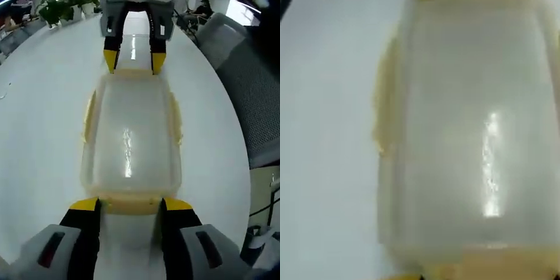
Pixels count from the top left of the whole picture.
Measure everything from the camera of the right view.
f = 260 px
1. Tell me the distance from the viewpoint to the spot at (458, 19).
About 7 in.
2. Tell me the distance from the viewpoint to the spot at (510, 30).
About 6 in.
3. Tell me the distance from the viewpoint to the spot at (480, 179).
About 5 in.
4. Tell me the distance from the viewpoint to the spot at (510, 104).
About 6 in.
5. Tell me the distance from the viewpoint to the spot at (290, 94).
About 7 in.
